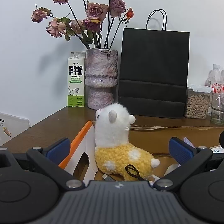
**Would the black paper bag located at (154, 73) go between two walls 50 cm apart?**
yep

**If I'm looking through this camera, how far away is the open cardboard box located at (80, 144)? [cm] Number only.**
22.8

